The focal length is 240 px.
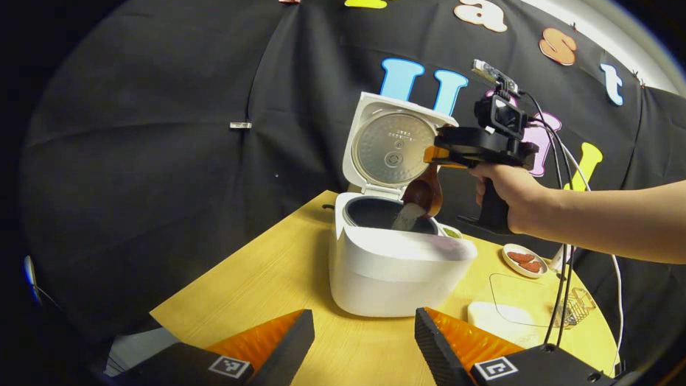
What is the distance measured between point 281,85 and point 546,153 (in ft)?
3.631

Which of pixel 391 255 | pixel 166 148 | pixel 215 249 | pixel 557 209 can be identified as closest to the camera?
pixel 557 209

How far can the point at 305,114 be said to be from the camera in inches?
35.55

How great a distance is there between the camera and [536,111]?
633mm

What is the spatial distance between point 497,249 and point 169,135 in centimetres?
124.6

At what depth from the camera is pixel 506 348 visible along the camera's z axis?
0.215 feet

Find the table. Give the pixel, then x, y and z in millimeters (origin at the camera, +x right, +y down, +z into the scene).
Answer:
[273,282], at (-138, 192, 408)

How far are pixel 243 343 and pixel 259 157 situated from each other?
3.194 feet

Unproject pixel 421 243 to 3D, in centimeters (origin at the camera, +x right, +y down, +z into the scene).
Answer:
(11.6, 8.4, 32.5)

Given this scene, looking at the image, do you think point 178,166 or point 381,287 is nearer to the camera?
point 381,287

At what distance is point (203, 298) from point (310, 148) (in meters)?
0.765

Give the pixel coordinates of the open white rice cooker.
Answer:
[394, 264]

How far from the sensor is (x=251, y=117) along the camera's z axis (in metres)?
0.898

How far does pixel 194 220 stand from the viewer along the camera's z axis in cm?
78.5

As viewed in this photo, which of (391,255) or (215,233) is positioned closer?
(391,255)

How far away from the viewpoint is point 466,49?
649mm

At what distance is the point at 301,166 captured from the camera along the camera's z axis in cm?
98.9

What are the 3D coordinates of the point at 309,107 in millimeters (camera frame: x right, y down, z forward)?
(-141, -393, 888)

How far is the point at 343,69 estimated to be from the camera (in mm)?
811
